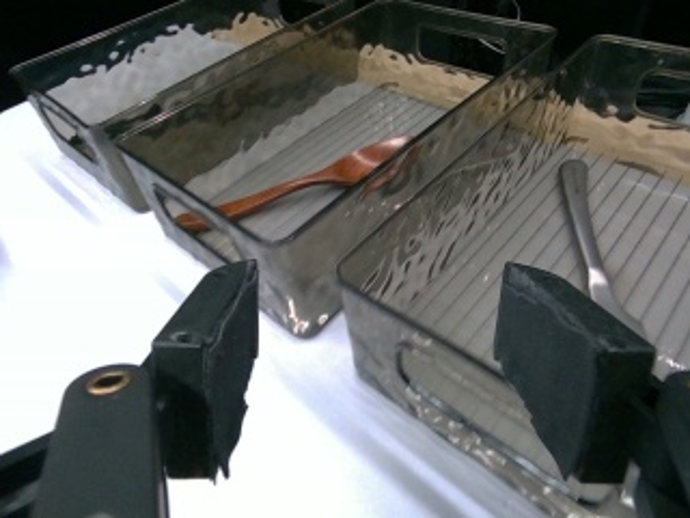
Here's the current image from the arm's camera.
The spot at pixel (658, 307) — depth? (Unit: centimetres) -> Its depth is about 24 cm.
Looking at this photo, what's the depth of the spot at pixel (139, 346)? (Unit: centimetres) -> Depth: 27 cm.
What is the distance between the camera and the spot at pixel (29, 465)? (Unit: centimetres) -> I'd estimate 6 cm.
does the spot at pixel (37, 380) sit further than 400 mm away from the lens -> No
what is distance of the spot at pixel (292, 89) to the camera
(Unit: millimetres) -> Roughly 374 mm.
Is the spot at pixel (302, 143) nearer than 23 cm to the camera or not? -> No
